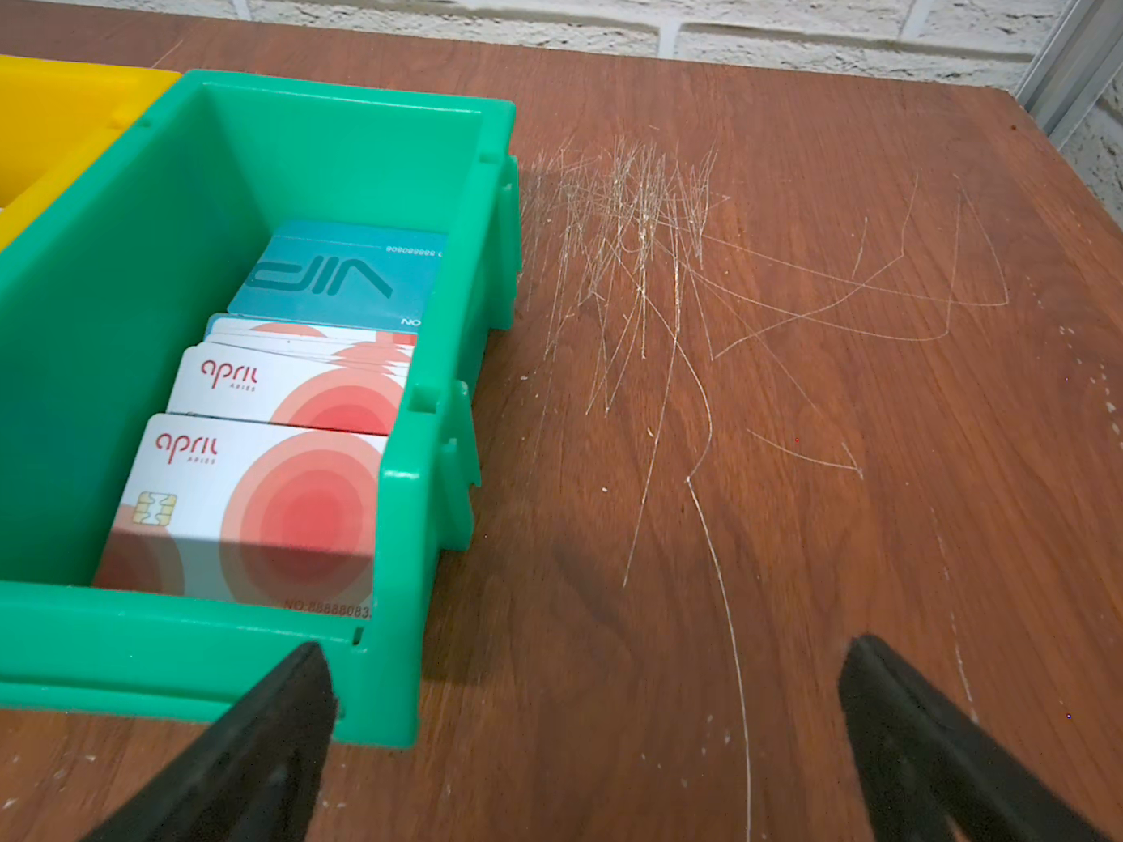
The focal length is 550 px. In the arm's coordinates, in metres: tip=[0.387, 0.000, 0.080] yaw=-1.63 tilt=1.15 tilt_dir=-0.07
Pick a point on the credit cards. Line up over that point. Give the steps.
Credit cards: pixel (261, 506)
Going straight down, the gripper lands at: (591, 736)
Offset right in the picture ~ -0.096 m
Offset up in the picture ~ 0.047 m
Picture right, in the arm's axes = (cos(yaw), sin(yaw)) = (cos(-1.63), sin(-1.63)) = (-0.059, -0.998)
Picture up, in the arm's axes = (-sin(yaw), cos(yaw)) = (0.998, -0.059)
Move = offset right * picture right + offset up * picture up = -0.096 * (-0.059, -0.998) + 0.047 * (0.998, -0.059) = (0.053, 0.093) m
Target = tip + move = (0.387, 0.000) + (0.053, 0.093) = (0.440, 0.093) m
Distance to move = sqrt(0.053**2 + 0.093**2) = 0.107 m
Lined up before moving (within 0.02 m)? 0.107 >= 0.02, so no
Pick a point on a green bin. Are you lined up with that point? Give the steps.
Green bin: pixel (135, 657)
Going straight down, the gripper lands at: (591, 736)
Offset right in the picture ~ -0.097 m
Offset up in the picture ~ 0.005 m
Picture right, in the arm's axes = (cos(yaw), sin(yaw)) = (cos(-1.63), sin(-1.63)) = (-0.059, -0.998)
Picture up, in the arm's axes = (-sin(yaw), cos(yaw)) = (0.998, -0.059)
Move = offset right * picture right + offset up * picture up = -0.097 * (-0.059, -0.998) + 0.005 * (0.998, -0.059) = (0.011, 0.097) m
Target = tip + move = (0.387, 0.000) + (0.011, 0.097) = (0.398, 0.097) m
Distance to move = sqrt(0.011**2 + 0.097**2) = 0.098 m
Lined up (within 0.02 m)? 0.098 >= 0.02, so no
